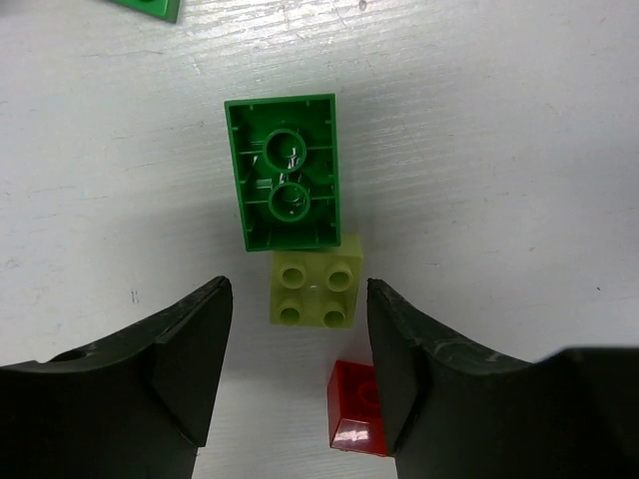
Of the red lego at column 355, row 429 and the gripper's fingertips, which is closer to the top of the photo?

the gripper's fingertips

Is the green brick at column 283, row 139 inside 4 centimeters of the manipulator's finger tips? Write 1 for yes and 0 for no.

0

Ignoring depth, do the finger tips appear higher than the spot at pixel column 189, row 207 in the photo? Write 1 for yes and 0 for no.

0

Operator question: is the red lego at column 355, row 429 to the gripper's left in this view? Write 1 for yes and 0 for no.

0

